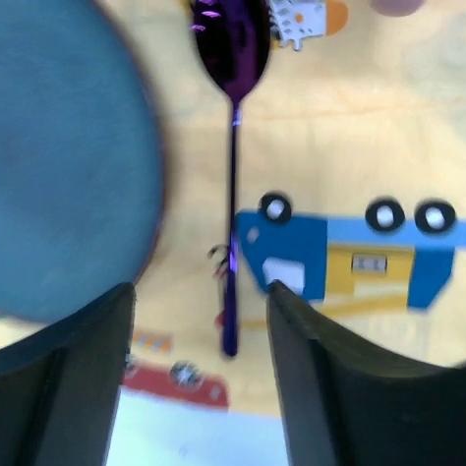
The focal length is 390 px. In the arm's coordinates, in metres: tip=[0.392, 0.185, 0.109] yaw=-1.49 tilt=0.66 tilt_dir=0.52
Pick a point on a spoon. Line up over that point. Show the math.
Spoon: at (232, 29)
Where the gripper would land: (246, 237)
Offset right in the image ≈ -0.006 m
Offset up in the image ≈ 0.104 m
Image right, in the arm's axes = (cos(yaw), sin(yaw)) = (cos(-1.49), sin(-1.49)) = (0.081, -0.997)
Image up, in the arm's axes = (-sin(yaw), cos(yaw)) = (0.997, 0.081)
Move = offset right × image right + offset up × image up = -0.006 × (0.081, -0.997) + 0.104 × (0.997, 0.081) = (0.103, 0.014) m
Target = tip + move = (0.392, 0.185) + (0.103, 0.014) = (0.495, 0.199) m
Distance to move = √(0.103² + 0.014²) = 0.104 m
Lined up before moving (within 0.02 m)? 0.104 ≥ 0.02, so no
